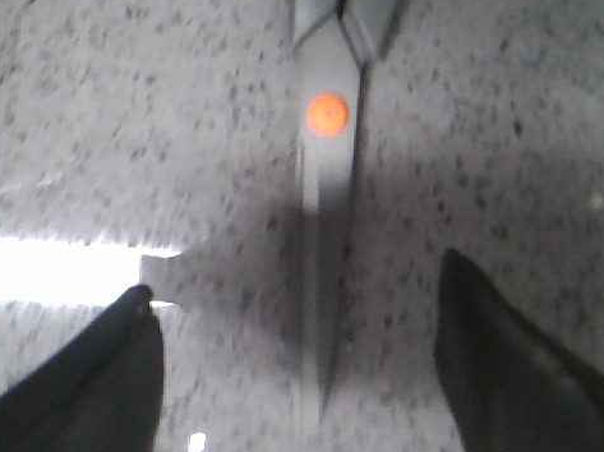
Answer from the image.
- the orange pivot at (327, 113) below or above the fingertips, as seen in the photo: above
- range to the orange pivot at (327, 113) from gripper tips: 0.058 m
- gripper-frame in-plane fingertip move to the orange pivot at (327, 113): right by 0.006 m, up by 0.026 m
